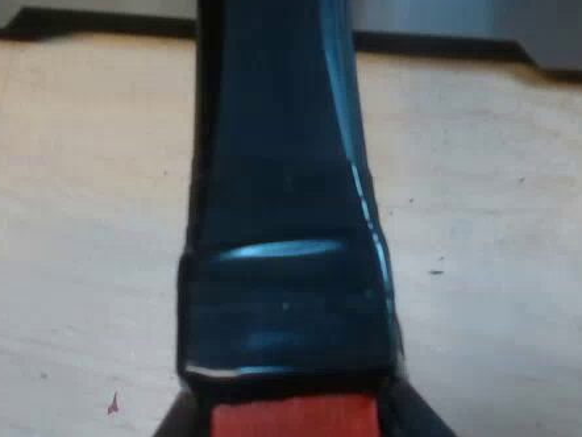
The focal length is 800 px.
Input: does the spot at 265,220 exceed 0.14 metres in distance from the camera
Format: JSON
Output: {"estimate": false}
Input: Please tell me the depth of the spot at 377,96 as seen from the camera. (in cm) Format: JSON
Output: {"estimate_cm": 26.6}
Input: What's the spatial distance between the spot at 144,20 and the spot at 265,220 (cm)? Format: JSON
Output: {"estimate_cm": 18.5}
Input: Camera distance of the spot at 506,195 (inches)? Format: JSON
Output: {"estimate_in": 9.9}
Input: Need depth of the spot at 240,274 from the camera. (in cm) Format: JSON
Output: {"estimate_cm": 8.9}
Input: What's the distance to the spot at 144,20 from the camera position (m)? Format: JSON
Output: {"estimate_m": 0.260}
